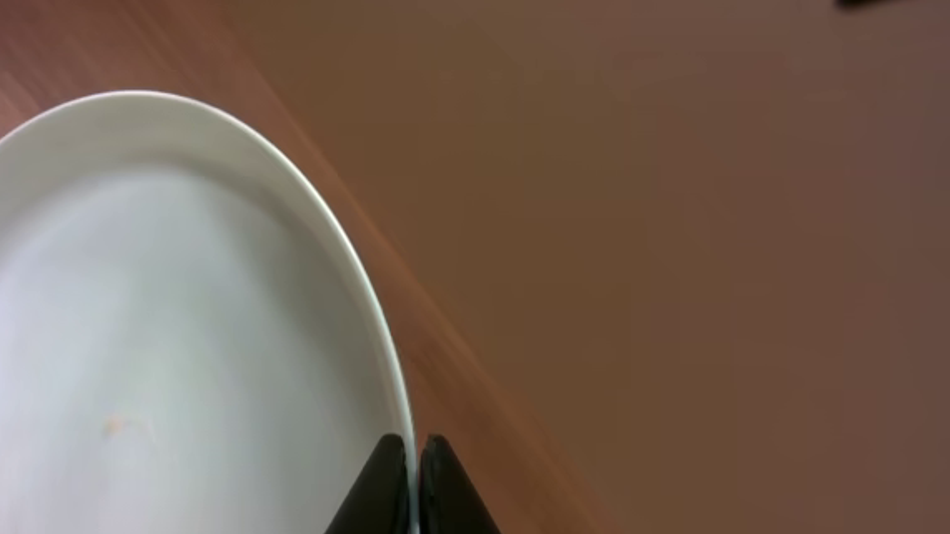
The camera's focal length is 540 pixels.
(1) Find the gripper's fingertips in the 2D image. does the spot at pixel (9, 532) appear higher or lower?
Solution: Lower
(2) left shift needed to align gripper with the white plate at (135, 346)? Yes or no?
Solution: Yes
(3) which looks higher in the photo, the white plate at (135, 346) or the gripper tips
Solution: The white plate at (135, 346)
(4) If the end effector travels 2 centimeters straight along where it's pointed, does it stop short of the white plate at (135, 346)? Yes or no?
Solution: Yes
